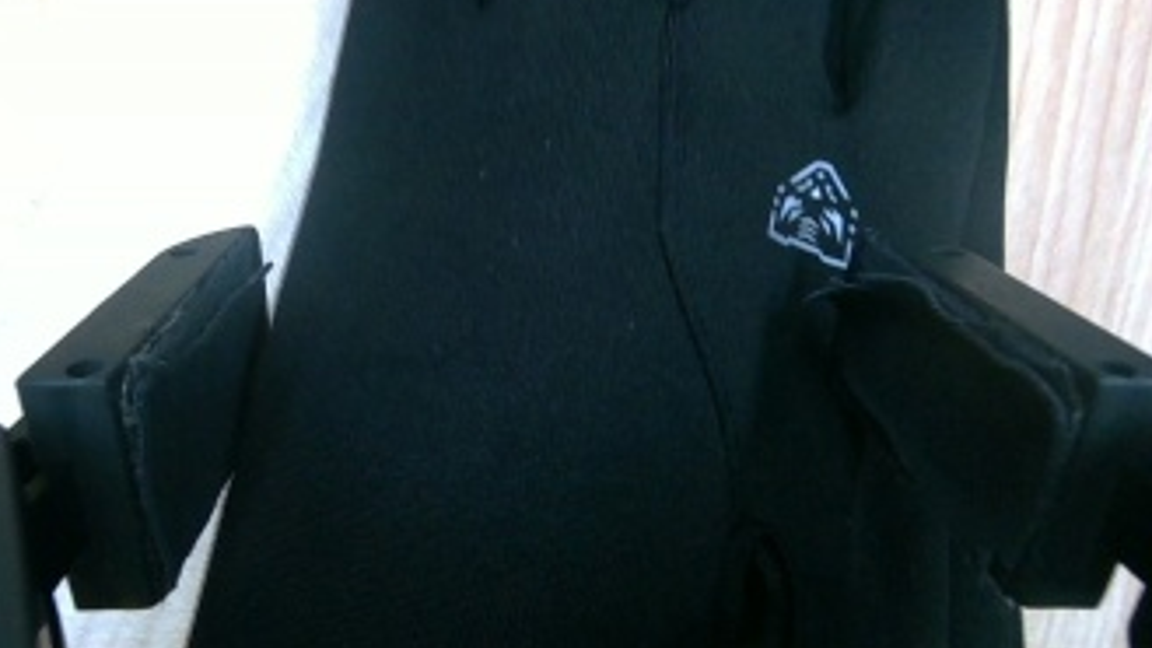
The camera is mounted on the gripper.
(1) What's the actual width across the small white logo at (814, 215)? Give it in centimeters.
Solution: 1.3 centimeters
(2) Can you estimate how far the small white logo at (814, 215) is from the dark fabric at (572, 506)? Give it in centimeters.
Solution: 5.5 centimeters
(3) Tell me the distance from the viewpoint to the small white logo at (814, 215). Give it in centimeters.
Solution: 11.2 centimeters
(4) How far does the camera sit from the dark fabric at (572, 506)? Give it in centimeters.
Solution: 9.9 centimeters
